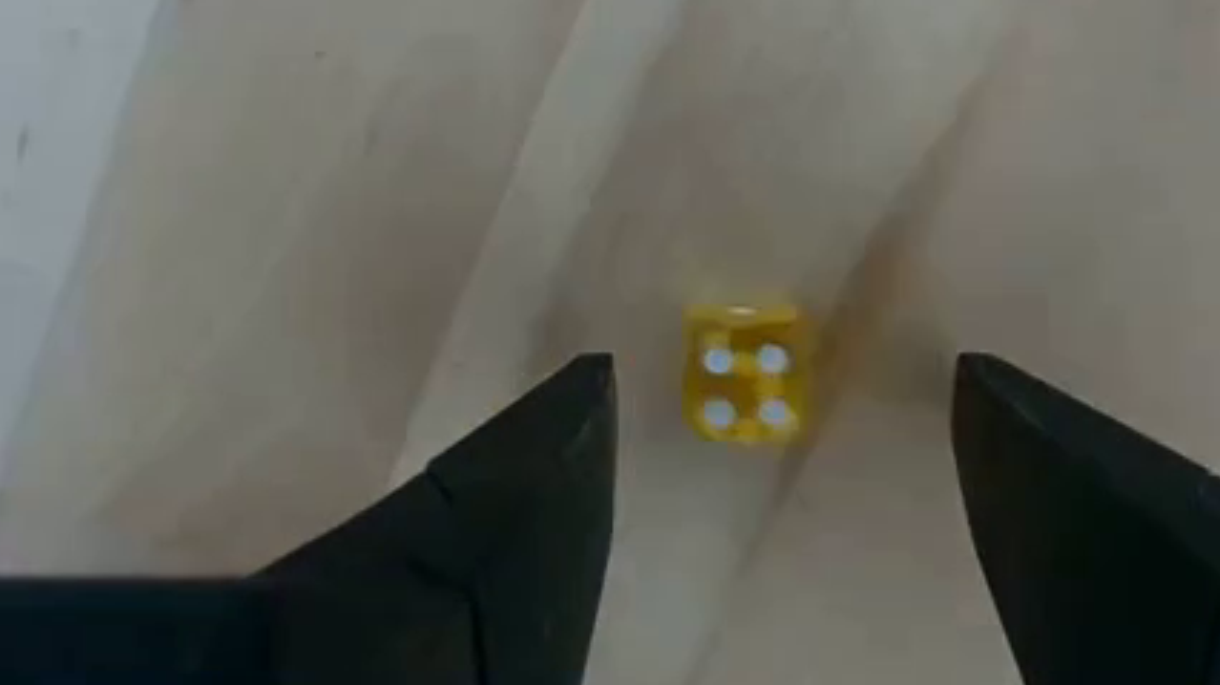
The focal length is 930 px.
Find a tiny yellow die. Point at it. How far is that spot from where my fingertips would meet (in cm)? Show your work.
Where the fingertips would meet: at (775, 397), depth ≈ 11.0 cm
Tiny yellow die: at (743, 374), depth ≈ 10.9 cm
Forward = object depth - fingertip depth = 10.9 - 11.0 = -0.1 cm
Right of the fingertips ≈ -0.4 cm
Down from the fingertips ≈ -0.3 cm
Total distance = sqrt(forward^2 + right^2 + down^2) = sqrt((-0.1)^2 + (-0.4)^2 + (-0.3)^2) = 0.5 cm
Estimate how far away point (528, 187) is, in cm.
11.1
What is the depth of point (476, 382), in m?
0.114
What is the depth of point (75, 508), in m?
0.117
